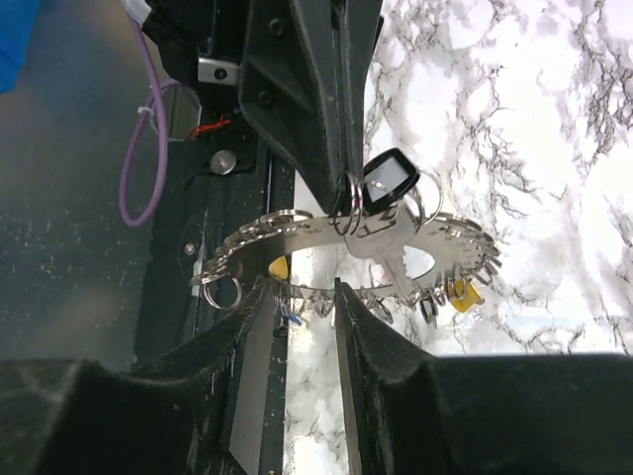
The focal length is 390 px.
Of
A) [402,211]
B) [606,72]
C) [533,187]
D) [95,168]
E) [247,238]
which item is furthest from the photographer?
[95,168]

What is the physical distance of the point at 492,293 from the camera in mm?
335

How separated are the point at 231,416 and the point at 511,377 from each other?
6.3 centimetres

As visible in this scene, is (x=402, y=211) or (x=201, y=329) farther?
(x=201, y=329)

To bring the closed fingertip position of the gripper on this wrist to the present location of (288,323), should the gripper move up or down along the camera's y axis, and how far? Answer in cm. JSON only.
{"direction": "down", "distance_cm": 5.8}

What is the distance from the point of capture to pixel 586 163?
357mm

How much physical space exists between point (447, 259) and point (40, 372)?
163 millimetres

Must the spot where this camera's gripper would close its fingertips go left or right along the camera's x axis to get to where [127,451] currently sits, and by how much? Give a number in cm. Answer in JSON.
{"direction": "left", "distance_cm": 1.6}

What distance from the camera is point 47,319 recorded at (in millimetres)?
406

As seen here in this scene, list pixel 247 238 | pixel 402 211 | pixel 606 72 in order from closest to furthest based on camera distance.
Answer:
1. pixel 402 211
2. pixel 247 238
3. pixel 606 72

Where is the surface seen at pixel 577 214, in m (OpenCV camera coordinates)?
(0.230, -0.023, 0.343)

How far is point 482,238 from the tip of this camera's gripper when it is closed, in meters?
0.079

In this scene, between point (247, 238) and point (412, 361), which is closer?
point (412, 361)

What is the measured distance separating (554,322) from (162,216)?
1.279ft

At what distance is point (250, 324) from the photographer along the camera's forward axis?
10.4 cm

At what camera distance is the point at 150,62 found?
0.340 m

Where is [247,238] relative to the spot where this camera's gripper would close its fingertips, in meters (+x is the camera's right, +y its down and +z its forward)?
(-0.023, -0.020, 0.012)

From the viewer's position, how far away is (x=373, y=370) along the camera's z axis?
0.070 metres

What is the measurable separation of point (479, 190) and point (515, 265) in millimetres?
78

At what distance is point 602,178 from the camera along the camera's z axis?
349 mm

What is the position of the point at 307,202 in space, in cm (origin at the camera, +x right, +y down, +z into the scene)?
(-1.2, -3.8, 39.7)

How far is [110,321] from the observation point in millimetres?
391

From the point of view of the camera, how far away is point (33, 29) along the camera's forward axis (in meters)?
0.571

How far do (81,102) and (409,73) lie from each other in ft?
1.372

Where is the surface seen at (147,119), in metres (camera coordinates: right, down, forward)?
(-0.209, -0.147, 0.471)

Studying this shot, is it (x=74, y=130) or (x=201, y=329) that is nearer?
(x=201, y=329)

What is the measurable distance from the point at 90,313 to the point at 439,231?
15.11 inches
